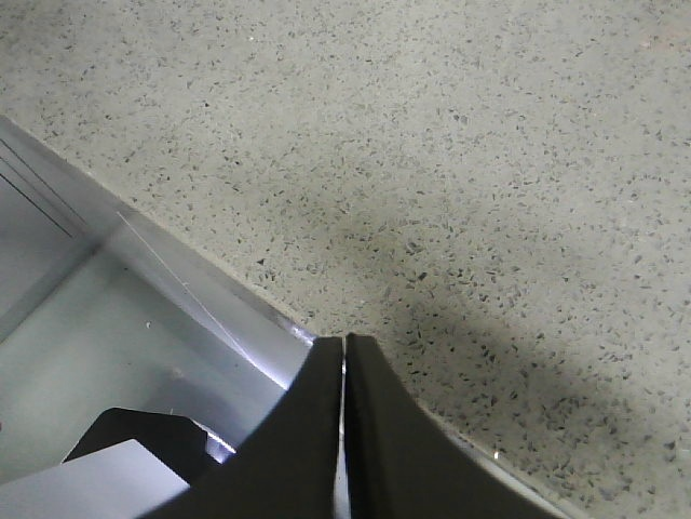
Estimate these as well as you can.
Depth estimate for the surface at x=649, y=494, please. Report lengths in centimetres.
17.0cm
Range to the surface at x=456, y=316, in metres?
0.201m
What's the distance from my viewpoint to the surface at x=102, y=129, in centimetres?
25.7cm
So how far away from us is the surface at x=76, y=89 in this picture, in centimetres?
27.1cm
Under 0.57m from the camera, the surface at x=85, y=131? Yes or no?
yes
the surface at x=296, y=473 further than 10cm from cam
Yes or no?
no
